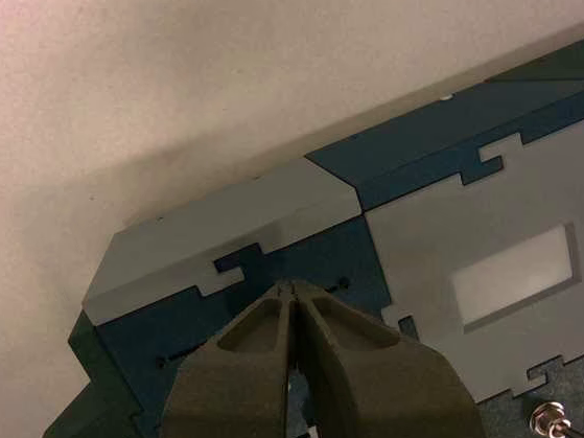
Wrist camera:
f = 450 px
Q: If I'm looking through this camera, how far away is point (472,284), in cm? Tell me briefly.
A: Looking through the camera, point (472,284) is about 17.6cm away.
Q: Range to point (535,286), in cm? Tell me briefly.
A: Point (535,286) appears at a camera distance of 18.2cm.
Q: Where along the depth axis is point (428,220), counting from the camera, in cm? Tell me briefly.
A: Point (428,220) has a depth from the camera of 16.3cm.
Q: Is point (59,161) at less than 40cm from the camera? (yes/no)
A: yes
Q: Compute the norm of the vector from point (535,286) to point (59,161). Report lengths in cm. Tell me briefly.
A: In the real scene, point (535,286) and point (59,161) are separated by 21.5cm, point to point.
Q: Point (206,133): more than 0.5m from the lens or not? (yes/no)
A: no
